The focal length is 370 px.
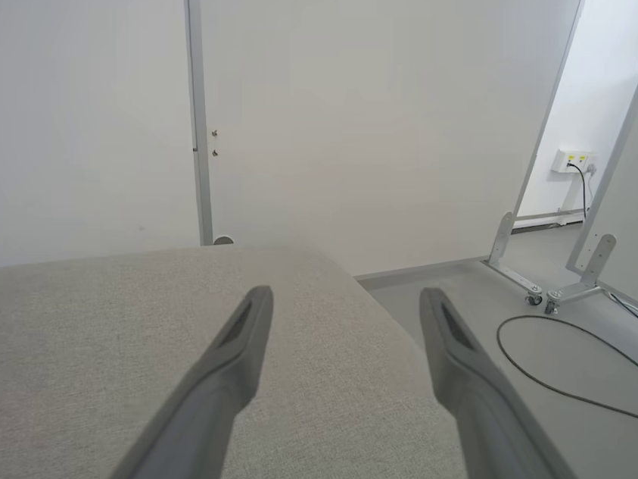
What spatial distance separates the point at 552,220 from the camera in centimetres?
170.1

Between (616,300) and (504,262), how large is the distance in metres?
0.352

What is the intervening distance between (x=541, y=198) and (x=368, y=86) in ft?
4.021

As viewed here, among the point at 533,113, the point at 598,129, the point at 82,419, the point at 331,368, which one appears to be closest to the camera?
the point at 82,419

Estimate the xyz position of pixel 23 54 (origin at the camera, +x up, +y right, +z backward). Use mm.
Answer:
(255, -410, -521)

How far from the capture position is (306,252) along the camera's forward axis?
0.573m

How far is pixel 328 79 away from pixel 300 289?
48.5 cm

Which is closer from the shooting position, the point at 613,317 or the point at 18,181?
the point at 18,181

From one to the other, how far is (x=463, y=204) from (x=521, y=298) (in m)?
0.338

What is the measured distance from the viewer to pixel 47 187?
23.95 inches

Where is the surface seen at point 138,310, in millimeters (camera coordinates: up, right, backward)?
(-72, -183, -391)

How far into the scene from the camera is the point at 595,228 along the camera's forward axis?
1080 millimetres

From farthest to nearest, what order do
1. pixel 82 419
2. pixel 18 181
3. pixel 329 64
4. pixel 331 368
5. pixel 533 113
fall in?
pixel 533 113, pixel 329 64, pixel 18 181, pixel 331 368, pixel 82 419

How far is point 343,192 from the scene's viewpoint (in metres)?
0.899

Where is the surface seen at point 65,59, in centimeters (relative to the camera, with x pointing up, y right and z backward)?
(25.8, -36.4, -54.3)

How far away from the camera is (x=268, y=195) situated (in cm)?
82.8

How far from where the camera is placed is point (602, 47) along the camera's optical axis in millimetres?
1365

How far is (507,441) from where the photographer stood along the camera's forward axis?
62 mm

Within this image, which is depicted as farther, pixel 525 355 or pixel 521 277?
pixel 521 277

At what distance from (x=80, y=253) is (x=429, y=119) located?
30.90 inches

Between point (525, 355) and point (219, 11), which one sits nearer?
point (219, 11)

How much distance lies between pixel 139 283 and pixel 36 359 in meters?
0.135

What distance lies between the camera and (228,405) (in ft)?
0.264
